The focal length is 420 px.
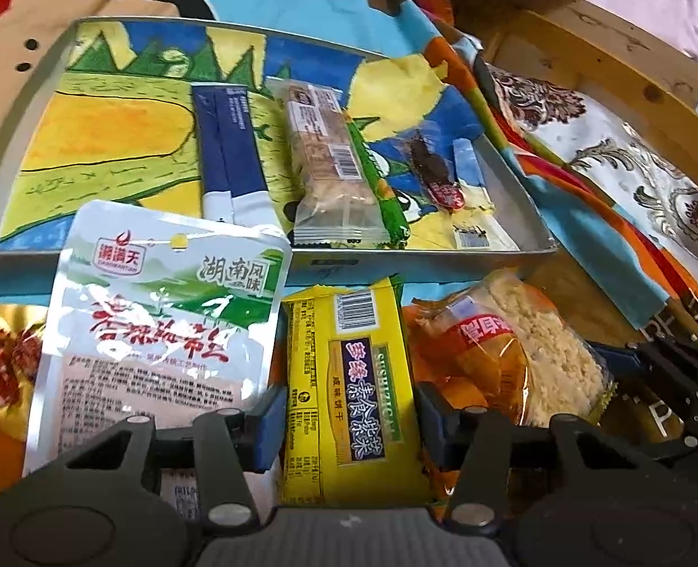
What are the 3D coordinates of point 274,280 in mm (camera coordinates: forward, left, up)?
(180, 33, 1)

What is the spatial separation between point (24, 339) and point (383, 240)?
0.655 feet

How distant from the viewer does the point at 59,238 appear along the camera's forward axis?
0.18 m

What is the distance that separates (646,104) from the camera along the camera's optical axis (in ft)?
1.34

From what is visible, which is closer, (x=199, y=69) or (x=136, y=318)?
(x=136, y=318)

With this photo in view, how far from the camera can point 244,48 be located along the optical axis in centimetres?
32.1

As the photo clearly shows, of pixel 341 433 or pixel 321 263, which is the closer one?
pixel 341 433

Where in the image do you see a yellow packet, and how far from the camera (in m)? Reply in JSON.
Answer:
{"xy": [352, 393], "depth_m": 0.147}

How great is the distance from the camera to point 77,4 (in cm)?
24.4

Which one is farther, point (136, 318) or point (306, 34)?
point (306, 34)

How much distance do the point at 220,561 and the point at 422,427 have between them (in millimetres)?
93

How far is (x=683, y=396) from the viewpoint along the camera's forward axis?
15.8 centimetres

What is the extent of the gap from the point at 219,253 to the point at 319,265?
5.2 cm

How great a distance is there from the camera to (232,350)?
6.59 inches

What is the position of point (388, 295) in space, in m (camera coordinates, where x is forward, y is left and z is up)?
(0.176, -0.017, -0.005)

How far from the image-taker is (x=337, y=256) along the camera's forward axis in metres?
0.20

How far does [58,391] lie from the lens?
12.6 centimetres

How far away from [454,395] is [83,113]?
0.971 ft
